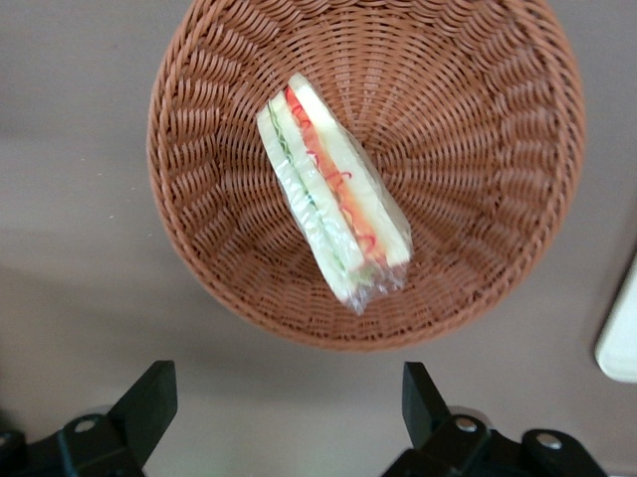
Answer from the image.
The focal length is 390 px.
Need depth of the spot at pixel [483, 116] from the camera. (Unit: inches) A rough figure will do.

The depth is 11 in.

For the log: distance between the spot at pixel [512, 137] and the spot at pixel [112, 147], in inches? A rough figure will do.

I'd say 12 in.

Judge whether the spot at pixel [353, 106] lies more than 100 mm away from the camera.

Yes

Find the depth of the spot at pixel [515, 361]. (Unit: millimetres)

Approximately 389 mm.

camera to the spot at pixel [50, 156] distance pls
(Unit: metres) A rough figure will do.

Looks like 0.32 m.

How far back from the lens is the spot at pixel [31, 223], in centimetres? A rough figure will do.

Close to 35 cm.

